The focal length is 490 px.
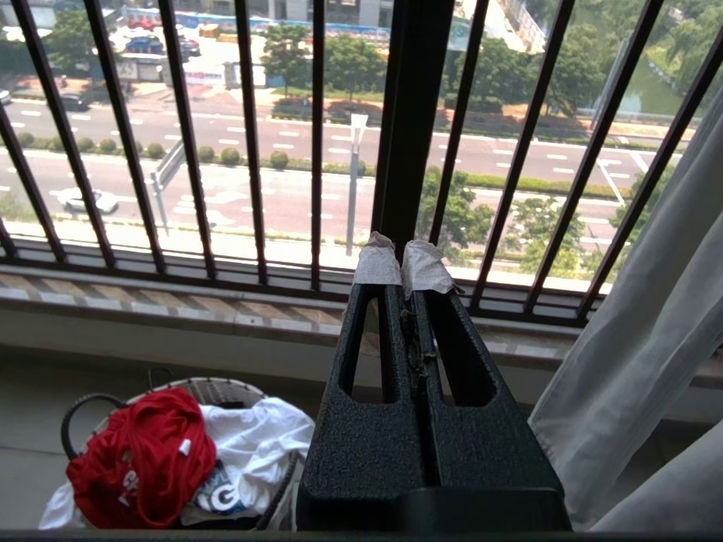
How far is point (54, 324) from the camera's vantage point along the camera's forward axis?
53.68 inches

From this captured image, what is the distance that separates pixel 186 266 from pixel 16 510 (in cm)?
69.2

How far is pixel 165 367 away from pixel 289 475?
792 millimetres

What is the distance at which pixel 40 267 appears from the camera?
4.299 ft

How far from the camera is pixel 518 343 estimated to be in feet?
3.924

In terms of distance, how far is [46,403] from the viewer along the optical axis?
4.315 ft

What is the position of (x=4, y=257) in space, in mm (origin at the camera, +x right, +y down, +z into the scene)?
(-979, -38, 1310)

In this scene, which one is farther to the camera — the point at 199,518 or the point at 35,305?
the point at 35,305

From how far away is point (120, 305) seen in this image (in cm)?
127.2

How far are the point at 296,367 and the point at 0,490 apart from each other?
76.5 centimetres

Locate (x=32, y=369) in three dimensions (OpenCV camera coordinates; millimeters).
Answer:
(-955, 288, 1389)

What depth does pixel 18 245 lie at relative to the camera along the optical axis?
1.317 meters

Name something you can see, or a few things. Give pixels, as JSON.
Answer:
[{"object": "laundry basket", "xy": [227, 389]}, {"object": "garment", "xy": [140, 455]}, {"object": "white cloth", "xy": [261, 444]}]

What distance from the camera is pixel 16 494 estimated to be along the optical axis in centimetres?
114.6

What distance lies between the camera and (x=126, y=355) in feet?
4.626

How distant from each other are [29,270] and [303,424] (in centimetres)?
98.0
